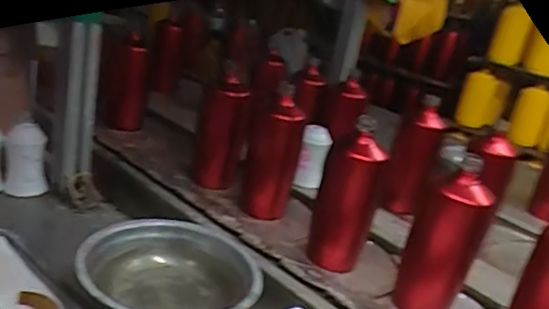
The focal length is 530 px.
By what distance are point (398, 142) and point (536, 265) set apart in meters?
0.408

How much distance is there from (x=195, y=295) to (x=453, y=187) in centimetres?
32.9

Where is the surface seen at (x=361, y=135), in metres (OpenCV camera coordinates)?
(0.113, -0.025, 0.678)

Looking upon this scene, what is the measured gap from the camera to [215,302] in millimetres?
608

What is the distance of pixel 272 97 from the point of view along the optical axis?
2.966 ft

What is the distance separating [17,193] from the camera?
0.832 meters

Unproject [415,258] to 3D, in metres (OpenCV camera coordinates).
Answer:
(0.174, 0.128, 0.645)

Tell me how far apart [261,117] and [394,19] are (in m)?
0.497

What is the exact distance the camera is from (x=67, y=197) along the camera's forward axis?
2.725 feet

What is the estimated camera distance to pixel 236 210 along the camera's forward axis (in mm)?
869

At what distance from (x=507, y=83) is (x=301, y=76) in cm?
83.5

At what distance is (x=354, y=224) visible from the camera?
0.714m

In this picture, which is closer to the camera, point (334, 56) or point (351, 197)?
point (351, 197)

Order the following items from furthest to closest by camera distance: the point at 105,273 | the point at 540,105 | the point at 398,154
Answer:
the point at 540,105 → the point at 398,154 → the point at 105,273

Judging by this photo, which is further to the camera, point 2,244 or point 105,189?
point 105,189

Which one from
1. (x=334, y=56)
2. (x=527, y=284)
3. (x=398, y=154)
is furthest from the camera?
(x=334, y=56)

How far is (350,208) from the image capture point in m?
0.707

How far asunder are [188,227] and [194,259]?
67 mm

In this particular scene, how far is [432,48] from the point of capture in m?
1.925

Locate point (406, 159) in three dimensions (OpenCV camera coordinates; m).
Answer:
(0.234, 0.010, 0.932)

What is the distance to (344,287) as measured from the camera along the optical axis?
67.6 cm

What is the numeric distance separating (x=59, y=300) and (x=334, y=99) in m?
0.597

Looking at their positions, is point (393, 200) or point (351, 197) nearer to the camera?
point (351, 197)
